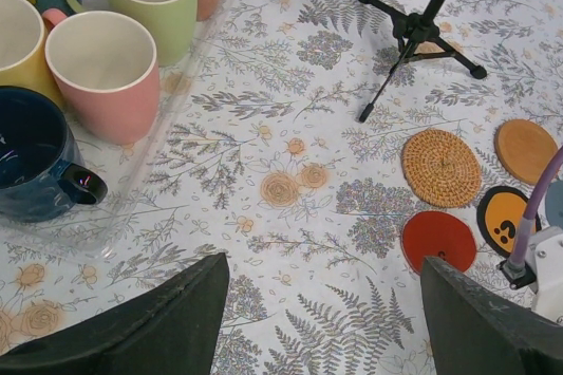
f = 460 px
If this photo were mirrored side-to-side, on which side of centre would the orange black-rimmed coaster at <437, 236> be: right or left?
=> Left
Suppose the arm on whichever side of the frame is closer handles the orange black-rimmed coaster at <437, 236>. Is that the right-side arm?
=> Yes
